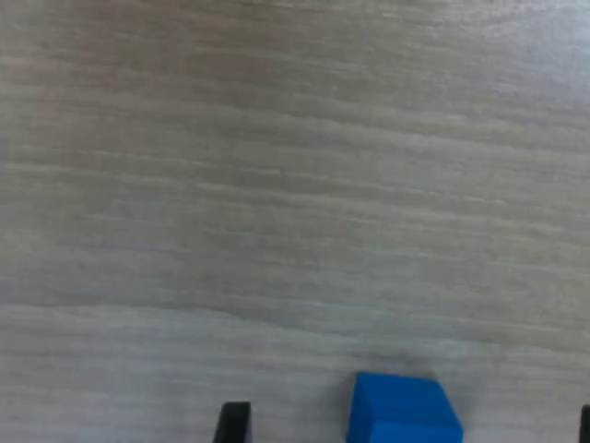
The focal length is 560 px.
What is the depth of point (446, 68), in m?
0.15
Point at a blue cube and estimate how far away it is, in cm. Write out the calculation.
Location: (394, 410)
Edge pixels: (351, 407), (452, 407)
Size in the image = 452 - 351 = 101 px
Real size ≈ 2.9 cm
Depth = focal length * real size / size in the image = 560 * 2.9 / 101 = 16.1 cm
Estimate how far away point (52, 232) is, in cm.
15.9
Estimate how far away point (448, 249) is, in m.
0.17
